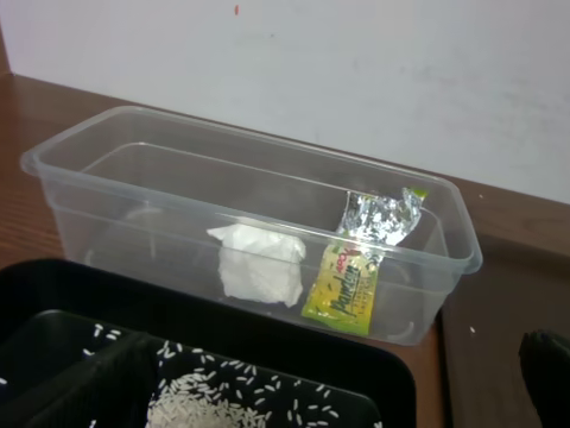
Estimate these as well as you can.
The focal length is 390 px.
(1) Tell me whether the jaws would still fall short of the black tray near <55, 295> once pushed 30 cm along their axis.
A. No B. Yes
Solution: A. No
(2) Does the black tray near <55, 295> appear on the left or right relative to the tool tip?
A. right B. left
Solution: B. left
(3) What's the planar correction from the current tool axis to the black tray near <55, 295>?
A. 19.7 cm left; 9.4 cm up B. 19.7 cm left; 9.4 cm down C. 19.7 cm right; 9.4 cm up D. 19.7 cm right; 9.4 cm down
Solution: B. 19.7 cm left; 9.4 cm down
